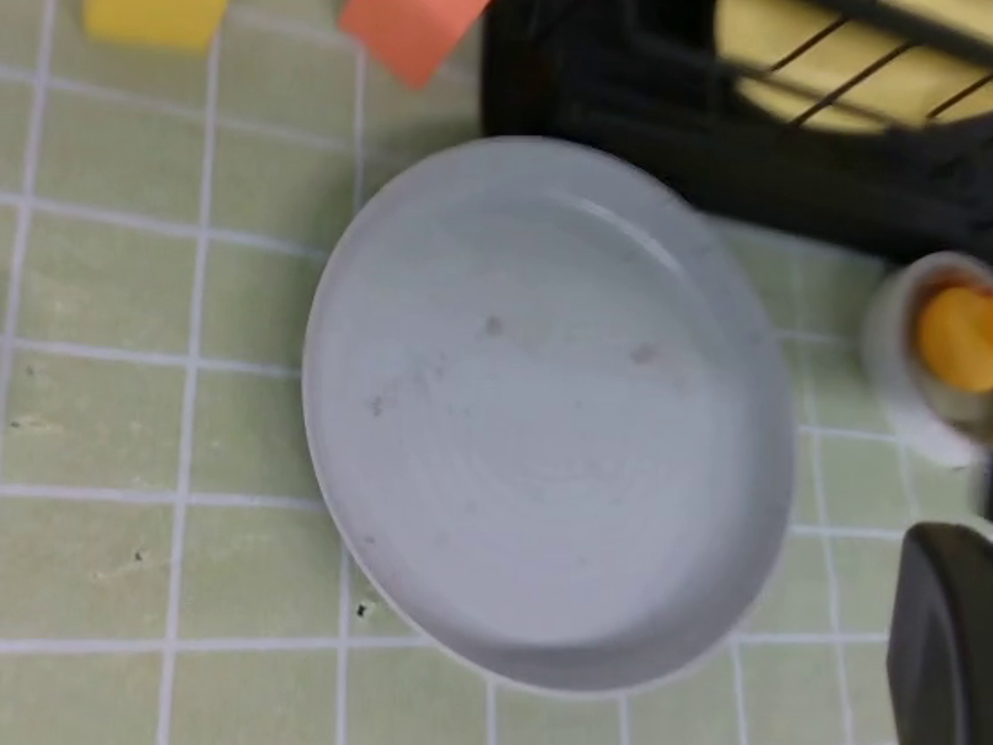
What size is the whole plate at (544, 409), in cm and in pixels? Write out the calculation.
True size ≈ 19.8 cm
Edge pixels: (549, 141), (549, 687)
Apparent size = 687 - 141 = 546 px
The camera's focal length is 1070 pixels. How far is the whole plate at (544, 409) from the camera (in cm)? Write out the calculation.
Depth = focal length × true size / apparent size = 1070 × 19.8 / 546 = 38.8 cm
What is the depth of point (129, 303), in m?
0.337
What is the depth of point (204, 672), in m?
0.313
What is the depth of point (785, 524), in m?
0.422
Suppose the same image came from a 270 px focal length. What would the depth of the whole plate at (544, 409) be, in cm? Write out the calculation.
Depth = focal length × true size / apparent size = 270 × 19.8 / 546 = 9.8 cm
